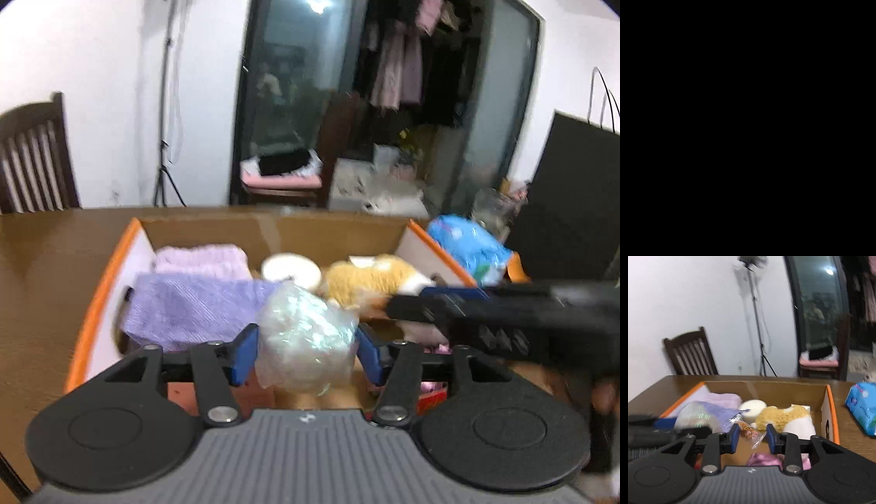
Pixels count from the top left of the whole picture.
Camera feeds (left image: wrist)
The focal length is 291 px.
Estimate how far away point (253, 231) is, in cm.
30.7
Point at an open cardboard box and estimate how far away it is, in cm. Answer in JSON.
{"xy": [97, 299], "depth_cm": 16.2}
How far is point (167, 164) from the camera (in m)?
1.470
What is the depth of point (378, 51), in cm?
231.3
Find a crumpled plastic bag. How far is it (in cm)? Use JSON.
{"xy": [306, 333], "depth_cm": 13.9}
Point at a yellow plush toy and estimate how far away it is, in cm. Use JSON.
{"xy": [369, 283], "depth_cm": 26.3}
